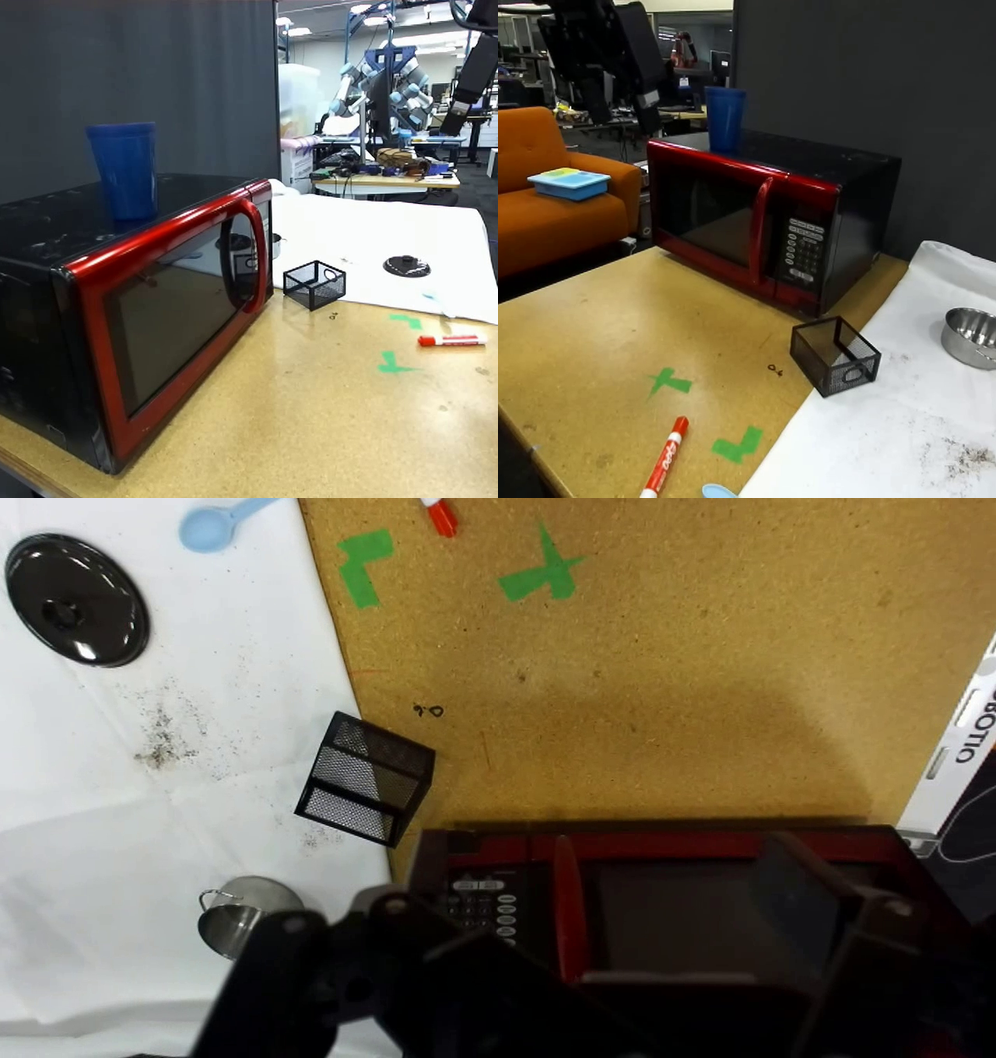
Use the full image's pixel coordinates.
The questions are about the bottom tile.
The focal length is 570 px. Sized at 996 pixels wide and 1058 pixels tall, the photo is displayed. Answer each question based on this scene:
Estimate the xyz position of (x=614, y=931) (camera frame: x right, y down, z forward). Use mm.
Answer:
(105, 136, 516)

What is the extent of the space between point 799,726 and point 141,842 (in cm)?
76.6

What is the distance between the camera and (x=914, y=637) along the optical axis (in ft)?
1.686

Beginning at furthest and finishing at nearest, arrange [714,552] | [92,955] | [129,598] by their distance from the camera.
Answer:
[92,955] → [129,598] → [714,552]

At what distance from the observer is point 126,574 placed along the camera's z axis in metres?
0.511

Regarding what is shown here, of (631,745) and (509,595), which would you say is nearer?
(509,595)

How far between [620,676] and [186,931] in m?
0.683

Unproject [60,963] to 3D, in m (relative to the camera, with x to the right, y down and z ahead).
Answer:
(-0.657, 0.276, 0.860)

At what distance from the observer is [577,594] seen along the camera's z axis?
1.660 feet

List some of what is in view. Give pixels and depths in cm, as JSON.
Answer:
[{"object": "blue spoon", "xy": [205, 531], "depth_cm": 48.4}, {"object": "black lid", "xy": [76, 598], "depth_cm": 51.7}]

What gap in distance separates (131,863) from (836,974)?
0.828m

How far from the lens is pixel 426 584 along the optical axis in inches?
19.97

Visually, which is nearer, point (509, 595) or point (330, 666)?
point (509, 595)

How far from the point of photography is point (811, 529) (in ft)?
1.523

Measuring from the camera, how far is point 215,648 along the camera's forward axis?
0.551m

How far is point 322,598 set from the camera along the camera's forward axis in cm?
51.8

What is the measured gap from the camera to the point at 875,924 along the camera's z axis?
0.109 m

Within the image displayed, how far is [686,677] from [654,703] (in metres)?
0.041
